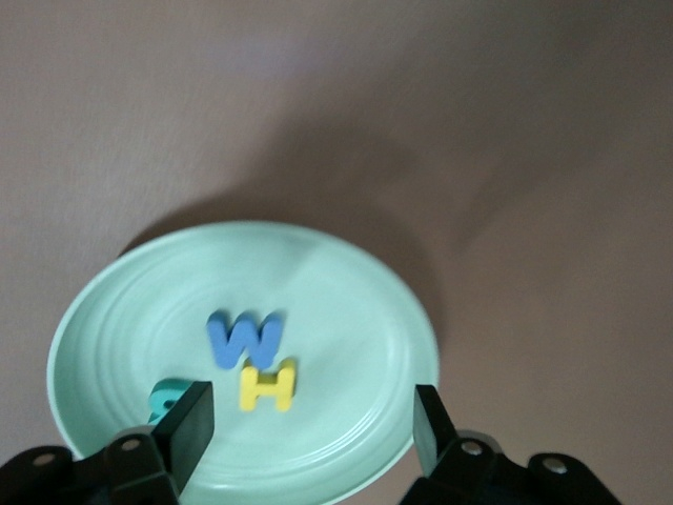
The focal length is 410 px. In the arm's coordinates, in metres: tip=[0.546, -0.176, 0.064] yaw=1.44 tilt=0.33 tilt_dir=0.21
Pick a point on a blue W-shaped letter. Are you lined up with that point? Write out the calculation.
Blue W-shaped letter: pixel (244, 337)
Where the gripper would land: (306, 323)
Error right in the image ≈ -0.033 m
Error up in the image ≈ -0.001 m
Image right, in the arm's axes = (cos(yaw), sin(yaw)) = (cos(1.44), sin(1.44)) = (0.130, 0.991)
Image up, in the arm's axes = (-sin(yaw), cos(yaw)) = (-0.991, 0.130)
Move = error right × image right + error up × image up = -0.033 × (0.130, 0.991) + (-0.001) × (-0.991, 0.130) = (-0.003, -0.033) m
New position = tip + move = (0.546, -0.176) + (-0.003, -0.033) = (0.543, -0.209) m
Distance to move = √((-0.003)² + (-0.033)²) = 0.033 m
Lined up (within 0.02 m)? 0.033 ≥ 0.02, so no
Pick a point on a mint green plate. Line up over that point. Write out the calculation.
Mint green plate: pixel (347, 305)
Where the gripper would land: (306, 323)
Error right in the image ≈ 0.023 m
Error up in the image ≈ 0.009 m
Image right, in the arm's axes = (cos(yaw), sin(yaw)) = (cos(1.44), sin(1.44)) = (0.130, 0.991)
Image up, in the arm's axes = (-sin(yaw), cos(yaw)) = (-0.991, 0.130)
Move = error right × image right + error up × image up = 0.023 × (0.130, 0.991) + 0.009 × (-0.991, 0.130) = (-0.006, 0.024) m
New position = tip + move = (0.546, -0.176) + (-0.006, 0.024) = (0.540, -0.152) m
Distance to move = √((-0.006)² + 0.024²) = 0.025 m
Lined up before moving (within 0.02 m)? 0.025 ≥ 0.02, so no
